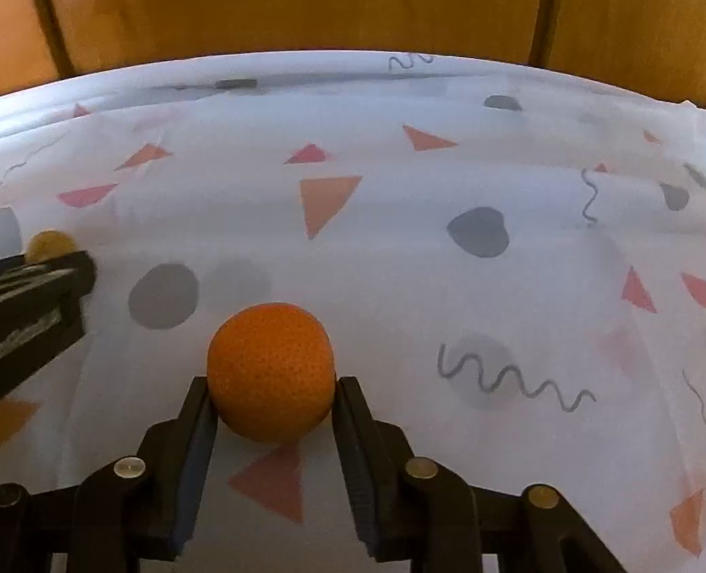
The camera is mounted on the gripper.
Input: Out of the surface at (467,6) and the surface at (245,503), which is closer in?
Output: Of the surface at (245,503) and the surface at (467,6), the one nearer the lens is the surface at (245,503).
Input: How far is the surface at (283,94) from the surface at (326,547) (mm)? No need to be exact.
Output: The surface at (283,94) and the surface at (326,547) sit about 248 millimeters from each other.
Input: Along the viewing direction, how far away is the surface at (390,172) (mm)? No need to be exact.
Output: In this image, the depth of the surface at (390,172) is roughly 172 millimeters.
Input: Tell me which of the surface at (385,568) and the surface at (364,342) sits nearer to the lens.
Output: Between the surface at (385,568) and the surface at (364,342), the one that comes first in depth is the surface at (385,568).
